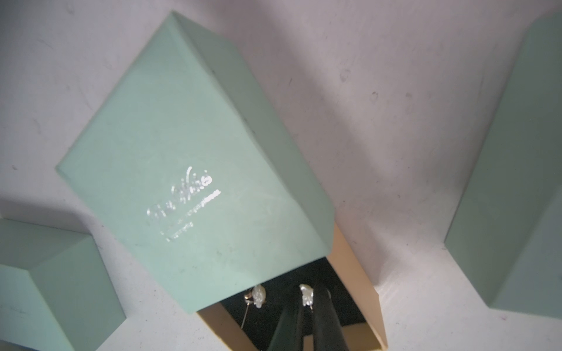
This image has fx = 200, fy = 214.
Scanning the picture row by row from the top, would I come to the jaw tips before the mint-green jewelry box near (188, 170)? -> no
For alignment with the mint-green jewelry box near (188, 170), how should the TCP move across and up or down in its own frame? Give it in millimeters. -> 40 millimetres to the left, 60 millimetres up
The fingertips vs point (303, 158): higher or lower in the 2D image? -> lower
